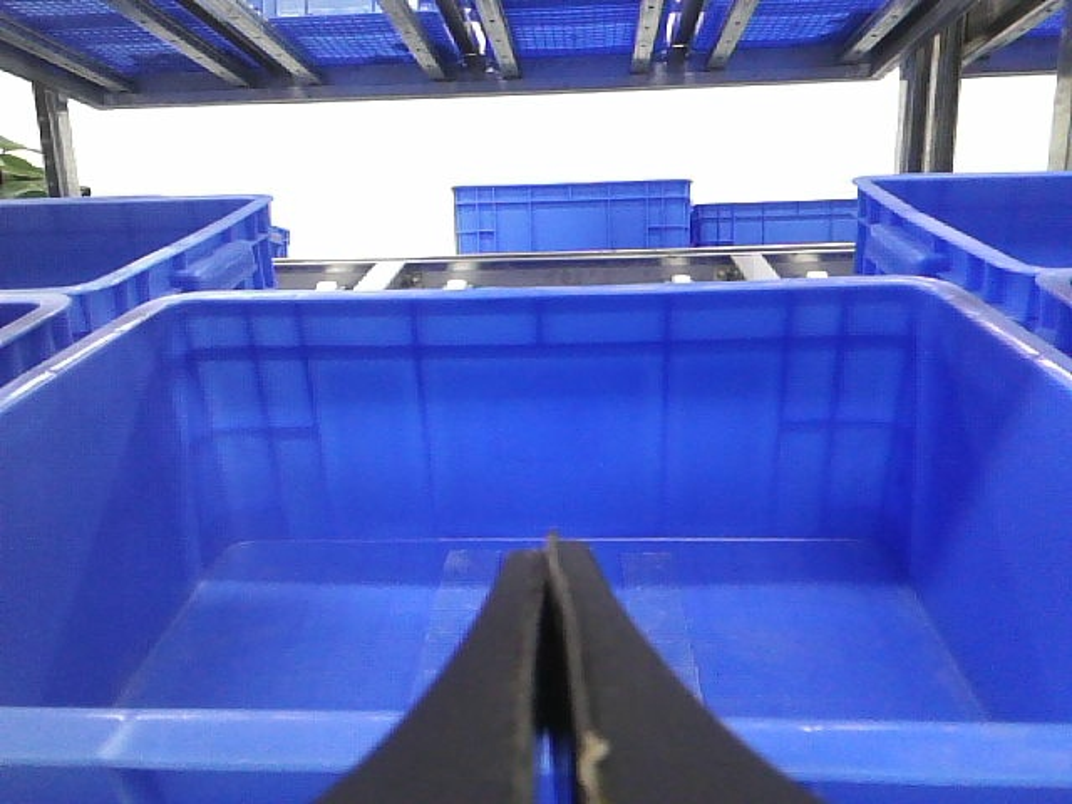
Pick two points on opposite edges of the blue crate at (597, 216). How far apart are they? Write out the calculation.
Physical size ≈ 42.4 cm
Edges: (456, 220), (689, 213)
Size in pixels = √((689 − 456)² + (220 − 213)²) = 233 px
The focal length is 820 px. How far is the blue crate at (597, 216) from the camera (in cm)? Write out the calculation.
Distance from the camera = focal length × physical size / size in pixels = 820 × 42.4 / 233 = 149.2 cm
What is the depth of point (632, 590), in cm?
46.0
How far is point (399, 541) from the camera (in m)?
0.511
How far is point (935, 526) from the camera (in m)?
0.422
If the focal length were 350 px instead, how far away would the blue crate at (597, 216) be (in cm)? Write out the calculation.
Distance from the camera = focal length × physical size / size in pixels = 350 × 42.4 / 233 = 63.7 cm
